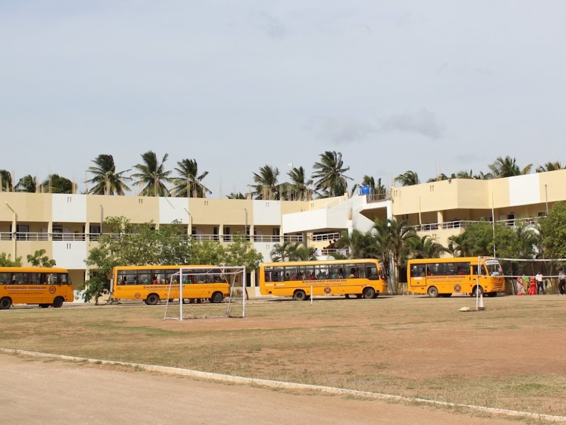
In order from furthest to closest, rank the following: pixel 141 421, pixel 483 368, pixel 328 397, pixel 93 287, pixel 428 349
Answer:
pixel 93 287 → pixel 428 349 → pixel 483 368 → pixel 328 397 → pixel 141 421

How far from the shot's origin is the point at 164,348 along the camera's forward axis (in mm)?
18796

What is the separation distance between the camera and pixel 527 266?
52.5 metres

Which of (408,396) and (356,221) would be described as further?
(356,221)

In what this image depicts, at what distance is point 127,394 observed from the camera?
38.0ft

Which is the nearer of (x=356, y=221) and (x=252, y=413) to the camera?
(x=252, y=413)

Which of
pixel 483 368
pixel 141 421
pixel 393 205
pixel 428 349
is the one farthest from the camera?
pixel 393 205

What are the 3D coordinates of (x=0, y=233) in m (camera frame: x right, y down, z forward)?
(-22.25, 1.63, 61.48)

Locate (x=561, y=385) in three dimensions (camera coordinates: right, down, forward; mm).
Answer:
(4193, 2607, 11929)

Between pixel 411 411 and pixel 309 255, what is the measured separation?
54.1m

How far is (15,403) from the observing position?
1076cm

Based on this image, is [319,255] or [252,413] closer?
[252,413]

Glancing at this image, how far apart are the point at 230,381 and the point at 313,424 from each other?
155 inches

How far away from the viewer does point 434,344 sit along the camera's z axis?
18.8 m

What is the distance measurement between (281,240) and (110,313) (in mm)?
35812

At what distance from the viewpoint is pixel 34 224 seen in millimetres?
63956

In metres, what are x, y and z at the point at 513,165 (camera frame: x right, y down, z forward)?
(21.69, -4.39, 74.34)

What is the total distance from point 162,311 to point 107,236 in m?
19.1

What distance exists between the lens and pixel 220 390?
39.6ft

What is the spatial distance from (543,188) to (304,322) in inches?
1453

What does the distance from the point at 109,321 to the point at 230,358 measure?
15.7 metres

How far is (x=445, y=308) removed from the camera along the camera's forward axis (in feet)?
117

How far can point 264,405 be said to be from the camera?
10.6 meters
